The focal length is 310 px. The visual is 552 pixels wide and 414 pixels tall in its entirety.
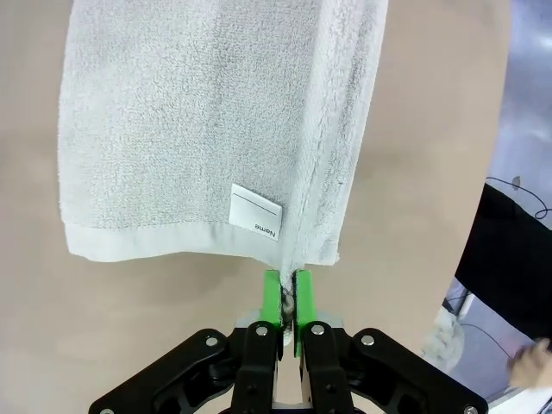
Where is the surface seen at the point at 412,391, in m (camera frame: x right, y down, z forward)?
(0.041, 0.054, 0.078)

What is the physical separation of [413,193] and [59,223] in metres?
0.233

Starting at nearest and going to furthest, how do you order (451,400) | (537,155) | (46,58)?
1. (451,400)
2. (46,58)
3. (537,155)

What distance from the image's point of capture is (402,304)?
23.6 cm

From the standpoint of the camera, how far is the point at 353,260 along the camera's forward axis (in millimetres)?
209

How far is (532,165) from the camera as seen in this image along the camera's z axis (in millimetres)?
1330

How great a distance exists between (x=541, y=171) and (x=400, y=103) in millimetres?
1914

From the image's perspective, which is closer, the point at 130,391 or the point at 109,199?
the point at 130,391

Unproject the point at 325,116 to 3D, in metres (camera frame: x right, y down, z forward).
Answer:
(0.022, -0.045, 0.139)

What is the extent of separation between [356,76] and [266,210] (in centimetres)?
8.2

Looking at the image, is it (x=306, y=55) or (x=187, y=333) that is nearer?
(x=306, y=55)

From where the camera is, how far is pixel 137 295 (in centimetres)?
18.9

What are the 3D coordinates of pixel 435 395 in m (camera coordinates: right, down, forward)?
(0.045, 0.052, 0.071)

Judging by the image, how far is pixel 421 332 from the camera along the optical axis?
0.843 ft

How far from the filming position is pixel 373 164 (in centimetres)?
18.6

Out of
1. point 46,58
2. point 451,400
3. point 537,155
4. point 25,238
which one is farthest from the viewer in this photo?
point 537,155

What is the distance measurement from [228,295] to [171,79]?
13.7 cm

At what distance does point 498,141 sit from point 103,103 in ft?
5.344

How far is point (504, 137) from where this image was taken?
4.017ft

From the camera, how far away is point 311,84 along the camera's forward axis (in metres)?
0.139

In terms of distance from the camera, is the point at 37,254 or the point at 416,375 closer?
the point at 416,375

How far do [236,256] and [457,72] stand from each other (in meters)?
0.194

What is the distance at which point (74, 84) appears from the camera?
129 millimetres
